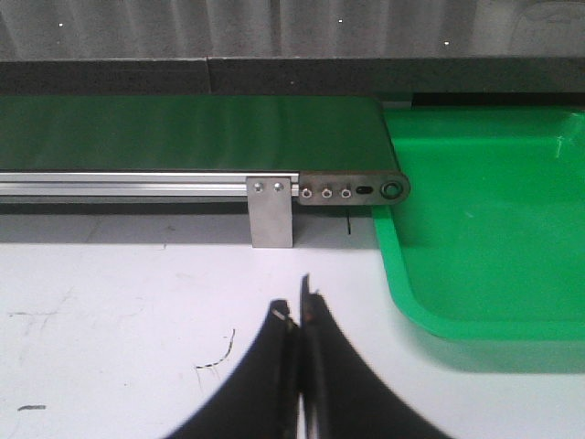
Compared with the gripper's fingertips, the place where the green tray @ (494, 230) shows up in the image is higher.
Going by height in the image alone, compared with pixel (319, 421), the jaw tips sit higher.
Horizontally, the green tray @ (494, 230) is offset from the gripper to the right.
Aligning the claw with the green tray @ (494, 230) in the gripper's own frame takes 6.5 inches right and 3.1 inches down.
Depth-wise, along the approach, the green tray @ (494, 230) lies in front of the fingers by 9.9 inches.
